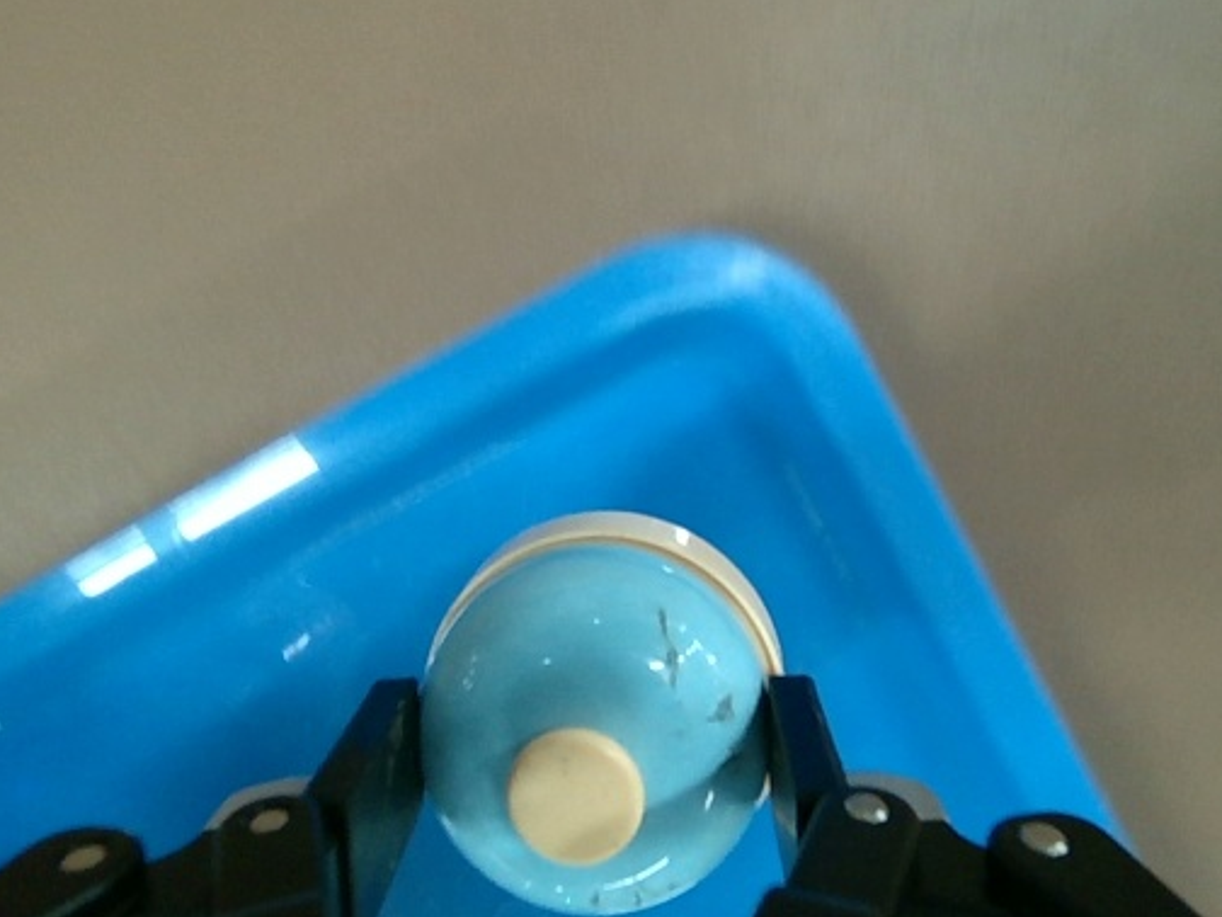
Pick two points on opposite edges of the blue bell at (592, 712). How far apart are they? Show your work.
True span ≈ 5.3 cm
Edges: (423, 693), (763, 732)
Span in the image = √((763 − 423)² + (732 − 693)²) = 342 px
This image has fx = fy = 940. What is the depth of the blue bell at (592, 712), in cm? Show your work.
Depth = focal length × true span / span in the image = 940 × 5.3 / 342 = 14.6 cm
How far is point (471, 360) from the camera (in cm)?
19.2
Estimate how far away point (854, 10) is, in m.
0.215
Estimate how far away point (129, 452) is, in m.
0.229
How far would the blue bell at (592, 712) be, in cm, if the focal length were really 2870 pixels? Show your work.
Depth = focal length × true span / span in the image = 2870 × 5.3 / 342 = 44.5 cm
